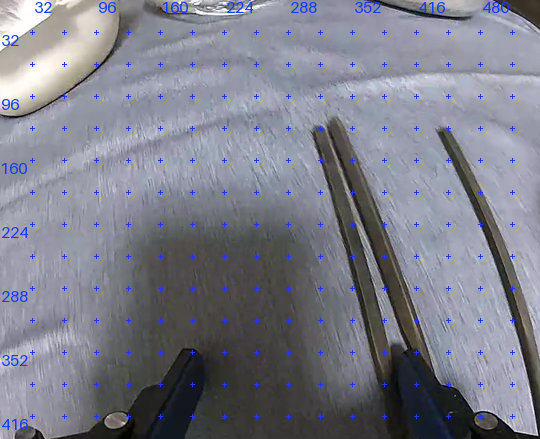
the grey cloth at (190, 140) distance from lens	0.19 m
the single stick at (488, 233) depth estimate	0.14 m
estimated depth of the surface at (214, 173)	0.17 m
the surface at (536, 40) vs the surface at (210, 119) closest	the surface at (210, 119)
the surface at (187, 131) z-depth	0.19 m
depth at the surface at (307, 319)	0.13 m
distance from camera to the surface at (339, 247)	0.14 m
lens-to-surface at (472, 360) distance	0.11 m
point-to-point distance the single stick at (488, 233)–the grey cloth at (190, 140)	0.17 m
